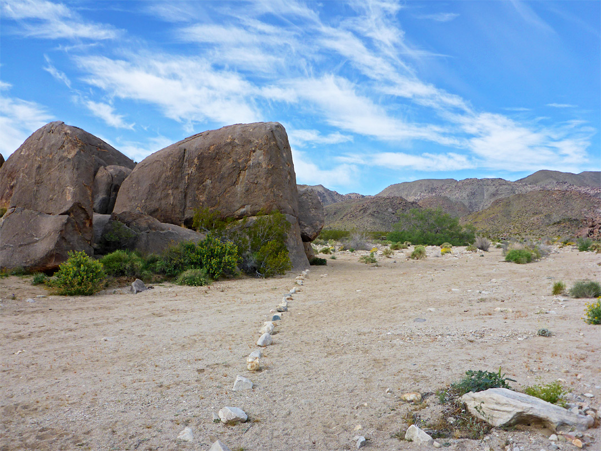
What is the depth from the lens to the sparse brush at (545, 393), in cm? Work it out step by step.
Opposite edges: (524, 390), (565, 401)
Real span parallel to the image plane ≈ 36.3 cm
Span in the image = √((565 - 524)² + (401 - 390)²) = 42 px
Focal length ≈ 390 px
Depth = focal length · real span / span in the image = 390 · 36.3 / 42 = 337.1 cm
